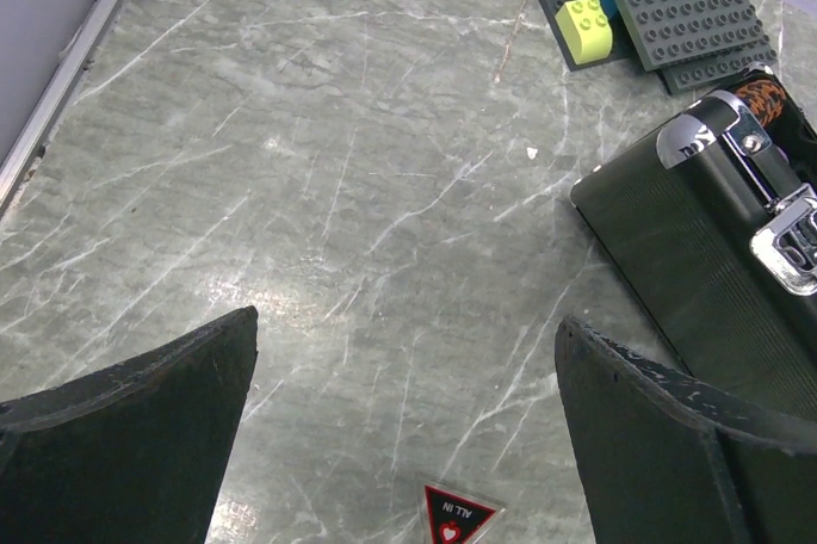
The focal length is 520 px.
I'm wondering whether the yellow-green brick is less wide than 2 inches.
yes

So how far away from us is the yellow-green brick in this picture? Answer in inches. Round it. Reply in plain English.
17 inches or so.

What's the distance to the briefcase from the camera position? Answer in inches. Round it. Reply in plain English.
Somewhere near 7 inches.

